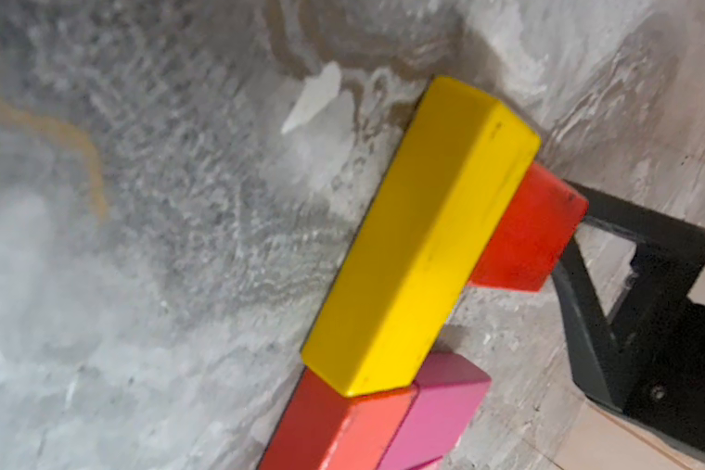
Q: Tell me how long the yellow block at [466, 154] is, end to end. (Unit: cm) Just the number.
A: 6.0
